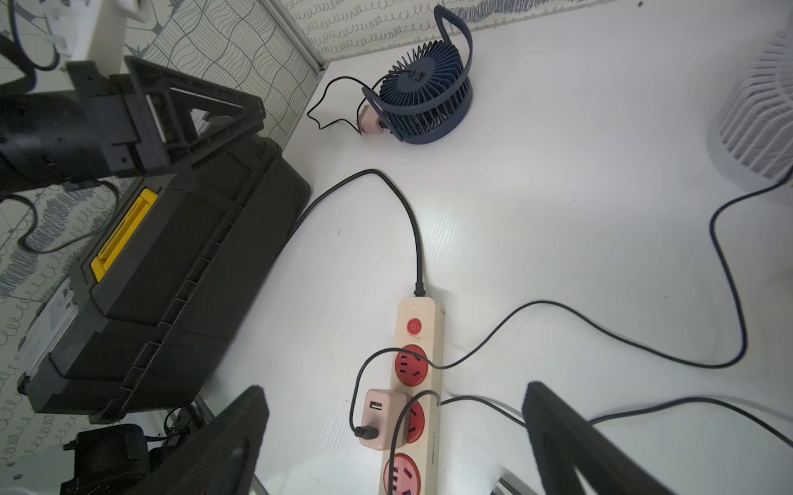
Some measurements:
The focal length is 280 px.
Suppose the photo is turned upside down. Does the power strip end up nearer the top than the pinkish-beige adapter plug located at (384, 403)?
no

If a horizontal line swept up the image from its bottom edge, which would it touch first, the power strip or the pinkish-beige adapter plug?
the pinkish-beige adapter plug

